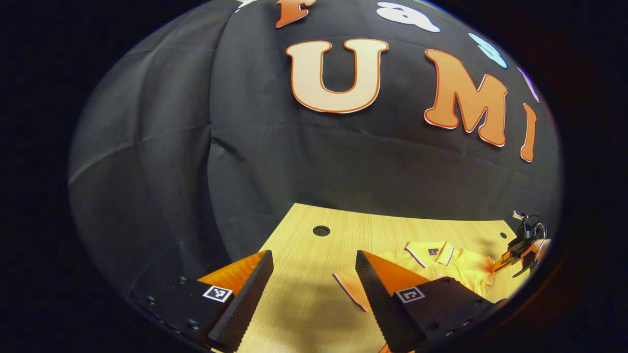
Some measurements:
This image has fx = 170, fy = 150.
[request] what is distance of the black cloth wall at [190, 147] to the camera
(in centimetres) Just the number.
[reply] 43.7
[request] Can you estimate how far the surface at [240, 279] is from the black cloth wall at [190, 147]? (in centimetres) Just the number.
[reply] 54.0
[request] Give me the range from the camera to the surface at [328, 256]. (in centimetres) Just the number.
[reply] 39.6
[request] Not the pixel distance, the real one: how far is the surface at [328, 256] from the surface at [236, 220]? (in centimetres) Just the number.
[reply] 41.3
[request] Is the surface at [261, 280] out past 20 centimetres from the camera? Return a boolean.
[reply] false
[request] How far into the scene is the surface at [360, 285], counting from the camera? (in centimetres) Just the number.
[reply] 29.6
